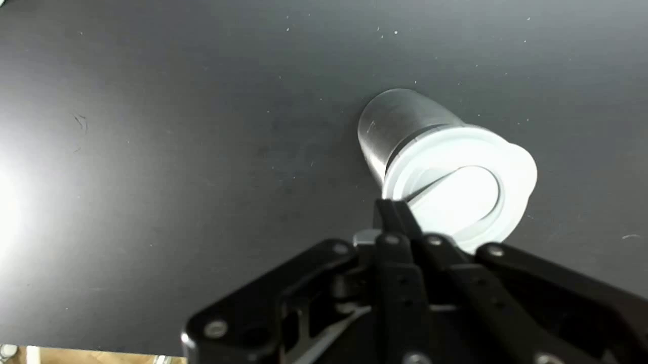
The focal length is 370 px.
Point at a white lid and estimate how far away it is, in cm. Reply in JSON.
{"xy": [471, 213], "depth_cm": 22.7}
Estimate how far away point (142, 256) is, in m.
0.53
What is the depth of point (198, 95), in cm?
45.3
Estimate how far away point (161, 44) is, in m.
0.43
